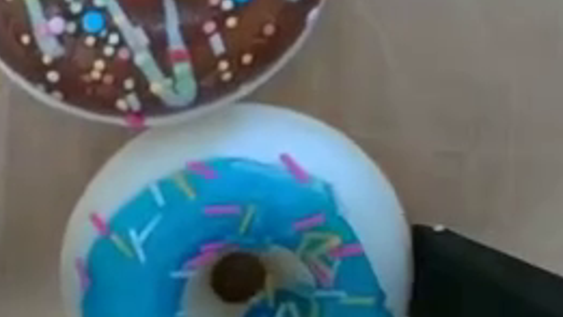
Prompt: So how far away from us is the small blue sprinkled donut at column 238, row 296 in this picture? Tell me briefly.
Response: About 10.3 cm from the camera.

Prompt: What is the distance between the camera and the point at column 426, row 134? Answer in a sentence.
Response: The camera is 11.4 cm from the point at column 426, row 134.

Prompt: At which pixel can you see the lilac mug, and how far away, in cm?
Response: I can't tell, because I don't see any lilac mug.

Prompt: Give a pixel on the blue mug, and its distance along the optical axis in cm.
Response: There isn't a blue mug in this view.

